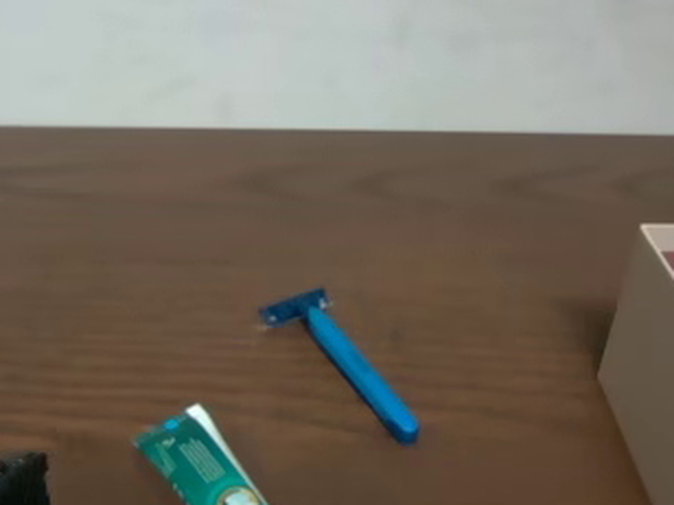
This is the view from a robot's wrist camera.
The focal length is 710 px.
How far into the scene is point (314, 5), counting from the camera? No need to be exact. roughly 56 cm
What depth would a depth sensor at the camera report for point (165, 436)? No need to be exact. roughly 31 cm
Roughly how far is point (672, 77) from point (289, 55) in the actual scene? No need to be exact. roughly 33 cm
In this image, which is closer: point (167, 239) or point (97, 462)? point (97, 462)
